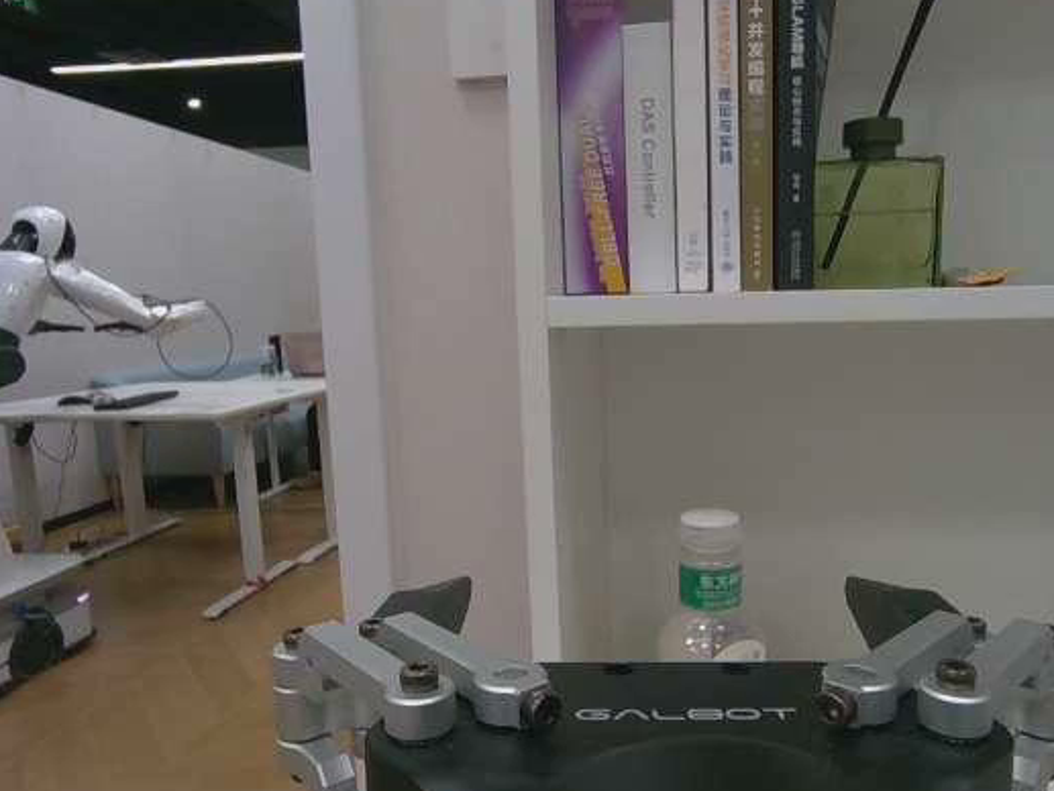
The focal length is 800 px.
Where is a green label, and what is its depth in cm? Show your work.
Location: (712, 590)
Edges: (679, 588), (741, 588)
Size in pixels = 741 - 679 = 62 px
Real size ≈ 3.8 cm
Distance from the camera = focal length · real size / size in pixels = 800 · 3.8 / 62 = 49.0 cm
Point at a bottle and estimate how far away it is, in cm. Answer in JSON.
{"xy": [708, 630], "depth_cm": 50.4}
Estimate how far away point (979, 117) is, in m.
0.650
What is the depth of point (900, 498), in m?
0.701
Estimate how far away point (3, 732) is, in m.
2.081
